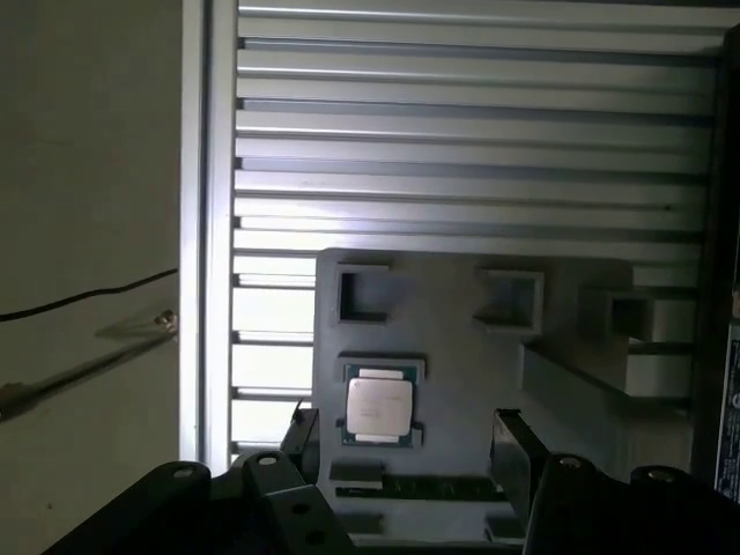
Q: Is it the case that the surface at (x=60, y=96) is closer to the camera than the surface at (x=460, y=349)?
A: No.
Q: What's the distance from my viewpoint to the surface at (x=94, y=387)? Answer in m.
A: About 1.144 m.
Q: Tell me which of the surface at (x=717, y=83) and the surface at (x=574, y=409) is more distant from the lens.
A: The surface at (x=717, y=83).
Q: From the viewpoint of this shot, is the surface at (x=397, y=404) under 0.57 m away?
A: Yes.
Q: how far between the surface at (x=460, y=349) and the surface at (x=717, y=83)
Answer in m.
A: About 0.251 m.
